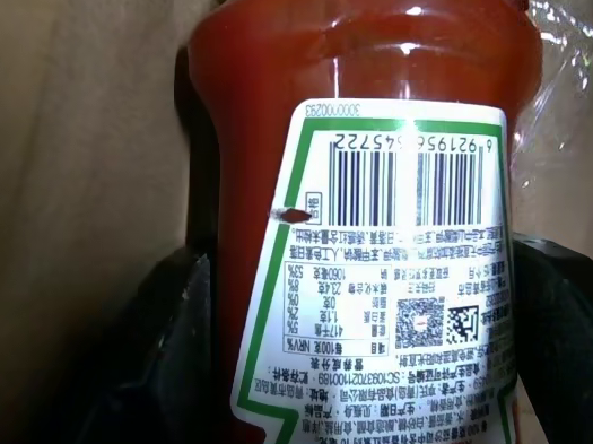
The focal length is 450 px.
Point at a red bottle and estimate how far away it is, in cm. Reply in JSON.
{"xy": [364, 162], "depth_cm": 6.6}
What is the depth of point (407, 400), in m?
0.068
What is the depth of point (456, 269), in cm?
7.0
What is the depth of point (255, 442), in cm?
7.1
